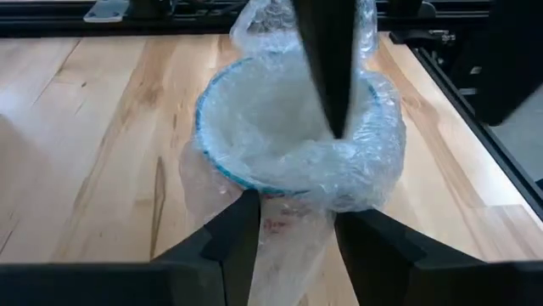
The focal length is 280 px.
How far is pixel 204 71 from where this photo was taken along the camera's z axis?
302 millimetres

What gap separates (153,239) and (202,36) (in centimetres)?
26.6

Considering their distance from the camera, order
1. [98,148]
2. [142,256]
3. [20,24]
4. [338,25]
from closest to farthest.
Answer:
[338,25] → [142,256] → [98,148] → [20,24]

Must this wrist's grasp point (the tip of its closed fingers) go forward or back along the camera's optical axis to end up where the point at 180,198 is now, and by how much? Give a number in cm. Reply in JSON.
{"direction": "forward", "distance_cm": 9.5}

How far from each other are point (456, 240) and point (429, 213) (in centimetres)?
2.3

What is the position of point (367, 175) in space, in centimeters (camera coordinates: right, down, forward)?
(3.2, 0.7, 9.5)

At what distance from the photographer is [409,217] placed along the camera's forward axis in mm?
198

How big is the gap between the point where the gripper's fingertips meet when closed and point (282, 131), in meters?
0.052

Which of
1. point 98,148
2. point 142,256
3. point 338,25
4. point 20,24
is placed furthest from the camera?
point 20,24

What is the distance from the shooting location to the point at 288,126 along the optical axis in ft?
0.487

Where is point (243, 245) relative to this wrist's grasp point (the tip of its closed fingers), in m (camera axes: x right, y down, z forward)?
(-0.018, 0.004, -0.037)

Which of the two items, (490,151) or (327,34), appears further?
(490,151)

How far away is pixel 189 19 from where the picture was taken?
0.344 metres

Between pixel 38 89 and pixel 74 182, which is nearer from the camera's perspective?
pixel 74 182

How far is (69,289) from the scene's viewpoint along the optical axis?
3.4 cm

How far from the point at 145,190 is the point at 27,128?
0.142m

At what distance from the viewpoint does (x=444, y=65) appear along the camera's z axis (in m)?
0.329

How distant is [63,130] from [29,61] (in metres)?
0.139

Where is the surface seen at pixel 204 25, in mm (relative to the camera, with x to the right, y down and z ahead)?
(-88, -166, 348)

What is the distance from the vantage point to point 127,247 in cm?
18.0

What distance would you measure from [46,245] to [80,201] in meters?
0.034

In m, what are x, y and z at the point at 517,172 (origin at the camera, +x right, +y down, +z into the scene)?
(0.202, 0.013, 0.225)

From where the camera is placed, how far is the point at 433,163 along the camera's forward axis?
229 mm

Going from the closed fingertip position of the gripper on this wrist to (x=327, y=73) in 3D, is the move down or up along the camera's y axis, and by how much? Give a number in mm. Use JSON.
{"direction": "up", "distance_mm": 42}

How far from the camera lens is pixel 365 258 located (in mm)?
77

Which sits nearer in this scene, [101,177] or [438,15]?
[101,177]

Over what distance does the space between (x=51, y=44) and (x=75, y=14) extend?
0.192ft
